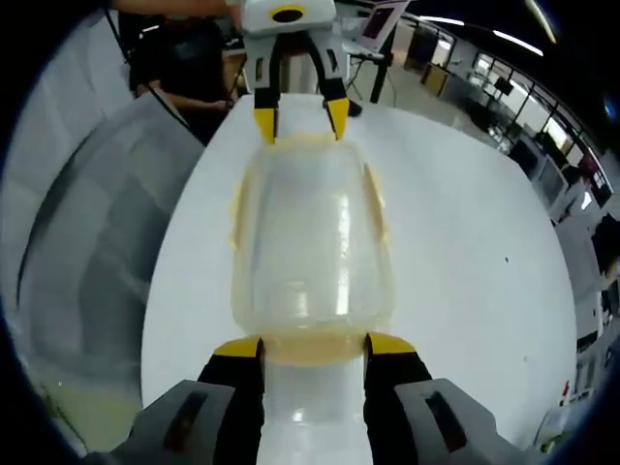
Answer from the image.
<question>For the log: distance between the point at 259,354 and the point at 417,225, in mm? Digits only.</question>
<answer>277</answer>
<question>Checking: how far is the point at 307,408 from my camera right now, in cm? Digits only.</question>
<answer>16</answer>
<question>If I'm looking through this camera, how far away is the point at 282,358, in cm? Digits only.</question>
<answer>11</answer>
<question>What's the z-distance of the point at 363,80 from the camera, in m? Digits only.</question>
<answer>2.35</answer>
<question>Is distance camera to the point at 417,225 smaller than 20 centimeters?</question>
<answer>no</answer>
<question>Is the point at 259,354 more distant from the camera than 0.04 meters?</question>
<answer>yes</answer>
